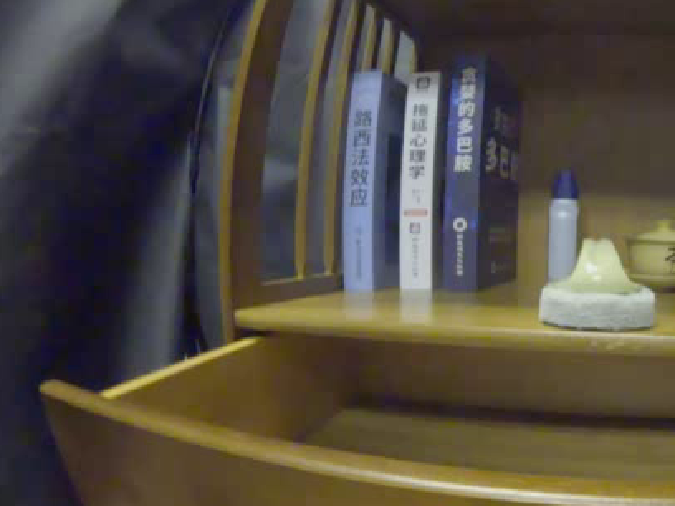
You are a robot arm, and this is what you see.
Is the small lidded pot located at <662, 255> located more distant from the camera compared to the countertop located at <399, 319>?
yes
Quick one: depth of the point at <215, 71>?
approx. 0.847 meters
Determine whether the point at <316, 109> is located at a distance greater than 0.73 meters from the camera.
no
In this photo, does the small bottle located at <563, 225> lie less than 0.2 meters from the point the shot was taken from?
no
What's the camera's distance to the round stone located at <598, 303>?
approx. 0.292 meters
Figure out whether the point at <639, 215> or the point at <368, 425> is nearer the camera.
the point at <368, 425>
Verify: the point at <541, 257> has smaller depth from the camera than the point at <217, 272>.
yes
